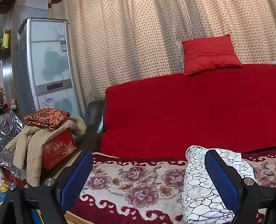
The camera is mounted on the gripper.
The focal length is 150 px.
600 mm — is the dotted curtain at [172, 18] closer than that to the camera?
No
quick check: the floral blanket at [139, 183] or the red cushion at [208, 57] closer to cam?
floral blanket
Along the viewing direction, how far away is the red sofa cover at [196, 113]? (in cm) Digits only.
84.7
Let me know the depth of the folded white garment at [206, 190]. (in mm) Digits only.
379
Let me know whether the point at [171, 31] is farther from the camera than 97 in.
No
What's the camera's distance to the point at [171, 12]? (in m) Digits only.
1.017
